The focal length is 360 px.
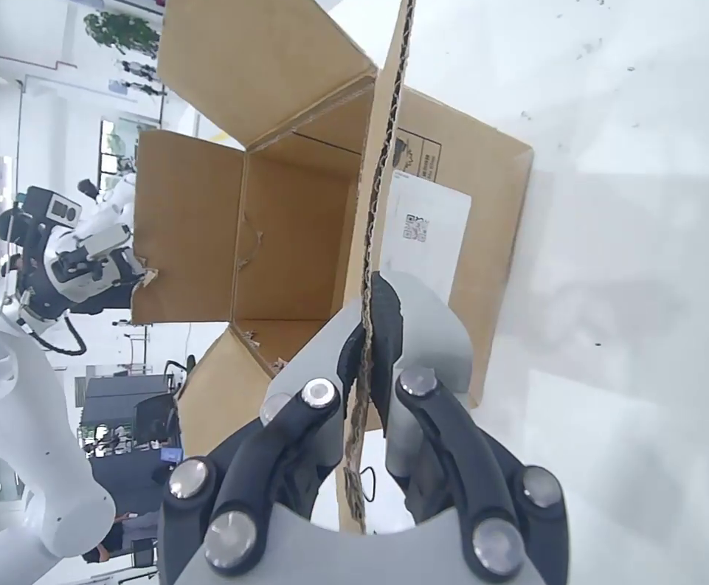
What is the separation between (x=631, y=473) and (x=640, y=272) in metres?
0.134

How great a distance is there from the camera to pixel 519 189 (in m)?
0.290

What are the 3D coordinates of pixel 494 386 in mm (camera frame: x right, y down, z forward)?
(124, 85, 311)

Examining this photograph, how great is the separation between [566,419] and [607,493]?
54 mm

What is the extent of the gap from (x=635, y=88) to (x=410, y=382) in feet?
0.909

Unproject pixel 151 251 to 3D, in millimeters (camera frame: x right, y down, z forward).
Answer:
(-239, -48, 421)

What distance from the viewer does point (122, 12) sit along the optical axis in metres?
4.473

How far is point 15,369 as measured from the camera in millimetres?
434

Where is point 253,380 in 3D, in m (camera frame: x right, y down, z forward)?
(-0.104, 0.088, 0.357)

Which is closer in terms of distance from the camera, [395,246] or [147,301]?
[395,246]

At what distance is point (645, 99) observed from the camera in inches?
8.52

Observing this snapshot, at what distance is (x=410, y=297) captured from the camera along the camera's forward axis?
4.34 inches

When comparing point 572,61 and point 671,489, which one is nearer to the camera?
point 671,489

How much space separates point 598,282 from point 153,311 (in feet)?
1.510

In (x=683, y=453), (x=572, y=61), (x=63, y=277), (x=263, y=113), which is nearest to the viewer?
(x=683, y=453)

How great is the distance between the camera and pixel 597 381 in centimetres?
23.7

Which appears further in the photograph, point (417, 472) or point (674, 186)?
point (674, 186)

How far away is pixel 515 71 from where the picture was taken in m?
0.308

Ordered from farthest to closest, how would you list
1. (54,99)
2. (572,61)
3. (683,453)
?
(54,99) > (572,61) > (683,453)

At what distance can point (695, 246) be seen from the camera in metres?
0.191

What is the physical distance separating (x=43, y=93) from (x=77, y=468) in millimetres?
6854

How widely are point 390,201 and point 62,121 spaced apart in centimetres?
702.7

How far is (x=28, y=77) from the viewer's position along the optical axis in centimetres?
489.1
